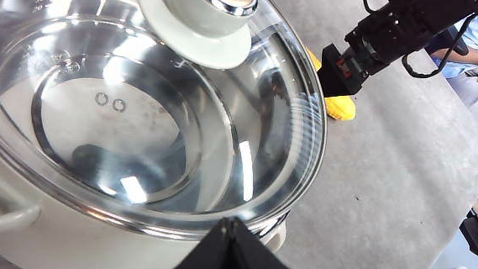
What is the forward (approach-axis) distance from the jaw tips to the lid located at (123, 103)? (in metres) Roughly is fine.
0.19
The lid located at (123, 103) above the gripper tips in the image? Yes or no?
yes
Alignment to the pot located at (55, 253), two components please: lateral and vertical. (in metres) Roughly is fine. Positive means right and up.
(-0.09, -0.05)
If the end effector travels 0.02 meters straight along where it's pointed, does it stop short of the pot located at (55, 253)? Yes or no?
yes
